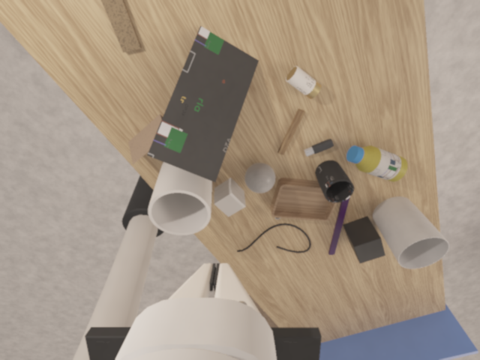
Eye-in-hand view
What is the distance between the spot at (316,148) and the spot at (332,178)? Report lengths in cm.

6.3 cm

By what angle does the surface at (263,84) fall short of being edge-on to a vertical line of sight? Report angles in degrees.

90°

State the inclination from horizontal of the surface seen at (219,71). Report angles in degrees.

43°

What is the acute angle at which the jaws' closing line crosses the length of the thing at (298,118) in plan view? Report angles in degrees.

71°

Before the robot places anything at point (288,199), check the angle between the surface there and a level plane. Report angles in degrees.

0°

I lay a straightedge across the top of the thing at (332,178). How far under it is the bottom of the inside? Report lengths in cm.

6.4 cm

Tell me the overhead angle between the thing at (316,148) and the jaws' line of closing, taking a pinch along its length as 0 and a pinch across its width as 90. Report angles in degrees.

24°

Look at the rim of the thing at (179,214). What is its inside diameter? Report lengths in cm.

8.6 cm

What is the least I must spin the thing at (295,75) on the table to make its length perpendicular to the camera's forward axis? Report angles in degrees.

35°

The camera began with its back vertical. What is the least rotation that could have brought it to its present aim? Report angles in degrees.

53°

